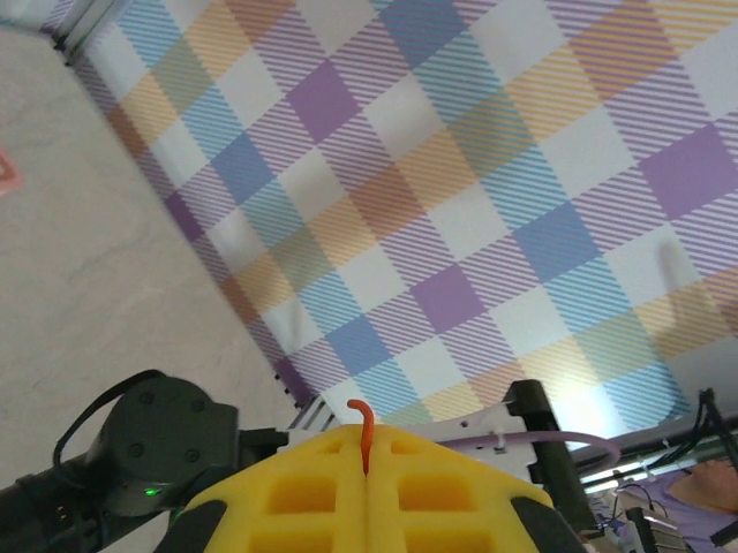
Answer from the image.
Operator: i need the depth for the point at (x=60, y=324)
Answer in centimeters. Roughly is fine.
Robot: 50 centimetres.
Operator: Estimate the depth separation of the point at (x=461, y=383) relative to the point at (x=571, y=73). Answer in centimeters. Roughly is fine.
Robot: 17 centimetres.
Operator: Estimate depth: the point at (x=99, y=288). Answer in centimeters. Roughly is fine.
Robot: 56 centimetres.
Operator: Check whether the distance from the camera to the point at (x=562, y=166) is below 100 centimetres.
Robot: Yes.
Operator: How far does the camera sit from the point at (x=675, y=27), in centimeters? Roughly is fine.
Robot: 52 centimetres.
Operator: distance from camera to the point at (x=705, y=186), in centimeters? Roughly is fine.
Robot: 56 centimetres.
